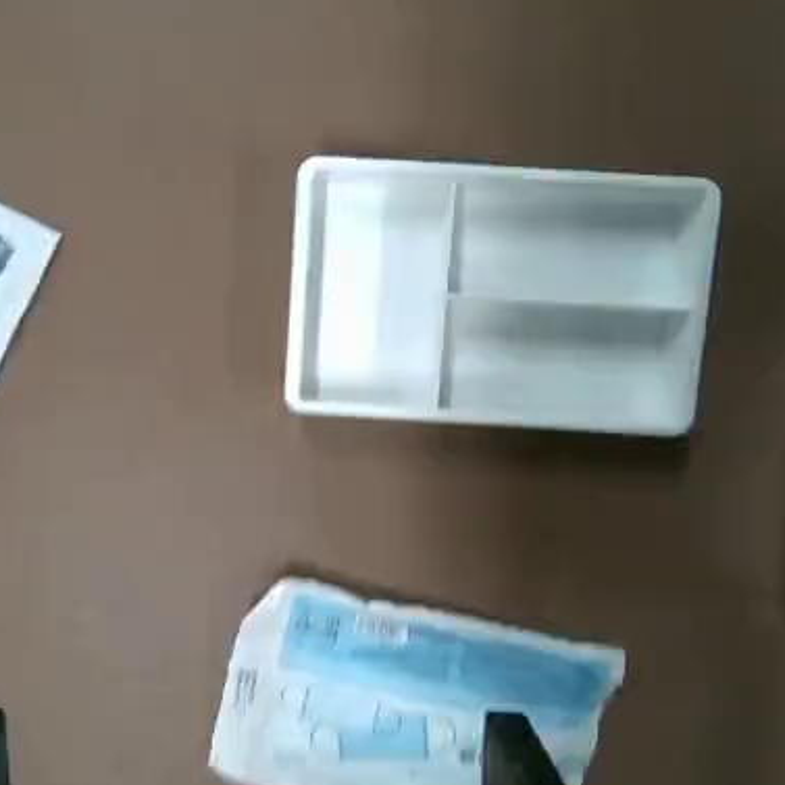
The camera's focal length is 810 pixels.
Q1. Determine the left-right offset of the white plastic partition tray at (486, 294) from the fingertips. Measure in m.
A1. 0.119 metres to the right.

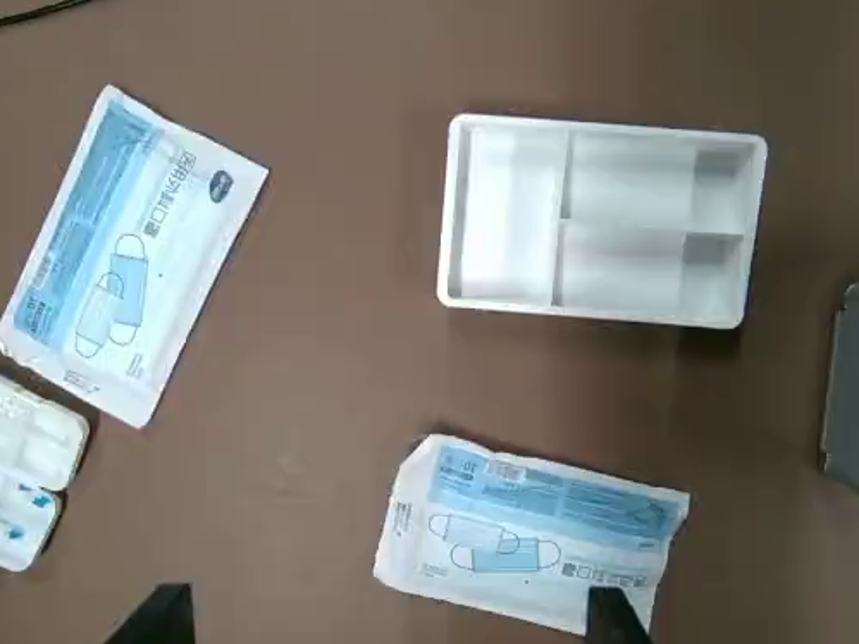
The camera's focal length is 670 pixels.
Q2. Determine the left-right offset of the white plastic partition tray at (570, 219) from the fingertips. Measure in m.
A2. 0.114 metres to the right.

